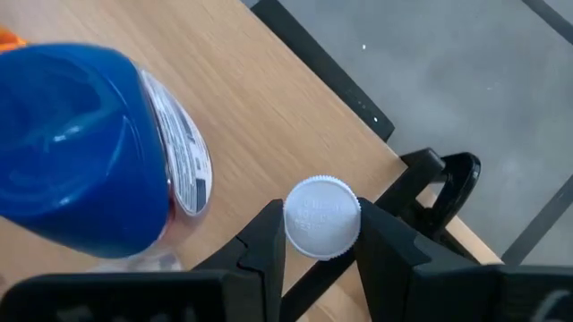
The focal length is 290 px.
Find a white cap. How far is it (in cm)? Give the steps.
Position in the image: (323, 217)
Edge pixels: (322, 175), (322, 259)
Size in the image = 259 - 175 = 84 px
Physical size ≈ 2.7 cm
Distance from the camera = focal length · physical size / size in the image = 290 · 2.7 / 84 = 9.3 cm
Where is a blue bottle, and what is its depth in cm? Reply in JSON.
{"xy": [89, 153], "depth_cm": 6.9}
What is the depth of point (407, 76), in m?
1.231
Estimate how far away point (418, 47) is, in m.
1.251
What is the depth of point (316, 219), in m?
0.094
